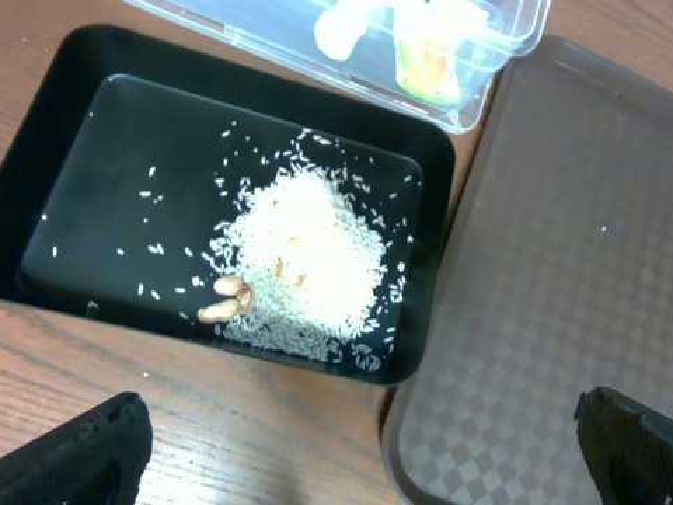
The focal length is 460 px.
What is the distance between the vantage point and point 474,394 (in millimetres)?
319

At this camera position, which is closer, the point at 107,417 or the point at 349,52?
the point at 107,417

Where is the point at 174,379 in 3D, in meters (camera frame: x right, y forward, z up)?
(-0.103, 0.297, -0.081)

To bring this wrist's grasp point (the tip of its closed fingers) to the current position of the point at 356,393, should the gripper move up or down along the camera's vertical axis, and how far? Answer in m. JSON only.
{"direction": "down", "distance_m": 0.062}

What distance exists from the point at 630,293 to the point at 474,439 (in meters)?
0.18

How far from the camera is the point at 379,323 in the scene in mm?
322

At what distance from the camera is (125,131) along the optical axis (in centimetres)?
32.9

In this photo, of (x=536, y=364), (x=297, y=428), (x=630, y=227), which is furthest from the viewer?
(x=630, y=227)

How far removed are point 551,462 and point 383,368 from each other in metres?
0.14

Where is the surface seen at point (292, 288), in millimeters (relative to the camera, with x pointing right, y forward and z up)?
(-30, 315, -25)

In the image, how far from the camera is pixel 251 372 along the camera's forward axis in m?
0.30

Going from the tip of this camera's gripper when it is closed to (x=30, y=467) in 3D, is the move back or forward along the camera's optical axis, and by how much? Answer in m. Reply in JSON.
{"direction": "back", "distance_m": 0.030}

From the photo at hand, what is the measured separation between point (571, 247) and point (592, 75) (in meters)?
0.17

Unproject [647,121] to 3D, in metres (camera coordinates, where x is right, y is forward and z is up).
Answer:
(0.291, 0.407, 0.123)

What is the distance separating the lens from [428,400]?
0.31 m

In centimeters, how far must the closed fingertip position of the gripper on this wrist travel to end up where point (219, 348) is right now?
21.9

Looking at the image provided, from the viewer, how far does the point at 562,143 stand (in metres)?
0.39

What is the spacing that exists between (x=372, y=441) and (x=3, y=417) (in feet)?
0.74

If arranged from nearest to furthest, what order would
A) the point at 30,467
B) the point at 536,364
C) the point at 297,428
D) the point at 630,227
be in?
the point at 30,467
the point at 297,428
the point at 536,364
the point at 630,227

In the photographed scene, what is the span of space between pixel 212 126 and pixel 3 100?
0.14 m

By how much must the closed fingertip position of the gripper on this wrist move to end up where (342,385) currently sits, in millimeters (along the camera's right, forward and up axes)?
(0, 215, -56)

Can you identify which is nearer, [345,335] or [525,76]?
[345,335]

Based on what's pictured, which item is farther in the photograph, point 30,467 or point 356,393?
point 356,393

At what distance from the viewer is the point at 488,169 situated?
36.7 centimetres

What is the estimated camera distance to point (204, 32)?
35.7 centimetres

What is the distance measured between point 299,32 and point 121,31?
123 millimetres

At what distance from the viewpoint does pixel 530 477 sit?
1.016 feet
